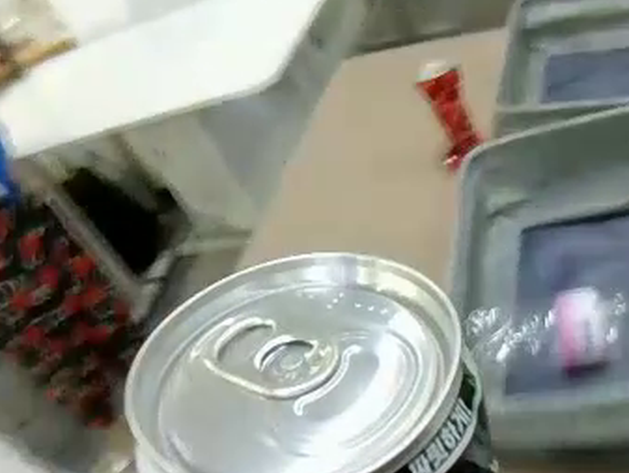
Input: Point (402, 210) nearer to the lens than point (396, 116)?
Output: Yes.
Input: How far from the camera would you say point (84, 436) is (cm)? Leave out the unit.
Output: 185.1
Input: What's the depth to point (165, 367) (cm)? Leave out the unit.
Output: 10.9
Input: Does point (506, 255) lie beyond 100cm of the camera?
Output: No.
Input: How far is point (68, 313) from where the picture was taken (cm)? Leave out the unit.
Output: 148.5
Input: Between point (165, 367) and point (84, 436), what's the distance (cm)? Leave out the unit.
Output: 194.2
